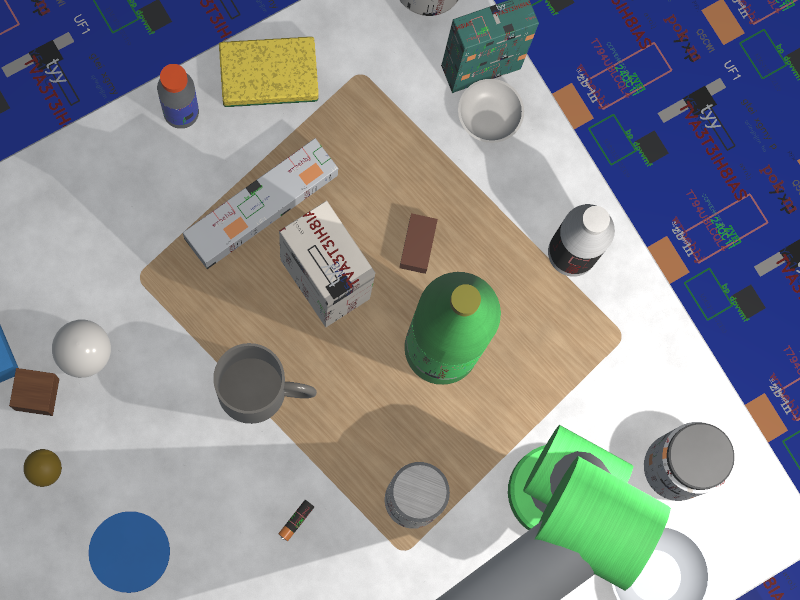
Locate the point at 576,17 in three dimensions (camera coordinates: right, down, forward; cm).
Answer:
(30.8, -49.4, 315.2)

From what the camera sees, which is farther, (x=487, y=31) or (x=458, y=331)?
(x=487, y=31)

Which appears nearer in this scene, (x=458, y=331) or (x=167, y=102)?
(x=458, y=331)

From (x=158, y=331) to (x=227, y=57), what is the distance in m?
0.336

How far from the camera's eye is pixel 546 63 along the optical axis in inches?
123.37

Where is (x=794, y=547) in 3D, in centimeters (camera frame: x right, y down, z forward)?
(46.0, 28.8, 210.2)

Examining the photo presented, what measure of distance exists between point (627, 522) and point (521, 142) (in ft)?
2.549

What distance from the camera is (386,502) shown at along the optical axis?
80.49 inches

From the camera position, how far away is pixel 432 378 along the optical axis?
2078 millimetres

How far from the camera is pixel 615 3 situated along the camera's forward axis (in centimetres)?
316.1

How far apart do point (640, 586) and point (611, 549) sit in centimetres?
60.7

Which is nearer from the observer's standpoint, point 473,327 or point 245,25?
point 473,327

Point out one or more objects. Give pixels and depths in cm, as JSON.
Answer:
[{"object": "block", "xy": [34, 392], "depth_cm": 204.1}, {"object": "bottle", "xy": [581, 240], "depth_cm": 201.0}]

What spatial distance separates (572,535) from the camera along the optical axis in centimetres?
149.7

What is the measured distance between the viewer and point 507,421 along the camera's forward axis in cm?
211.0

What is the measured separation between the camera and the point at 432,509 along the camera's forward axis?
1964 millimetres

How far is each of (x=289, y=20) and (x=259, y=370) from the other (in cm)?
43.0

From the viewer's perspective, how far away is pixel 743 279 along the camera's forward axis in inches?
121.35
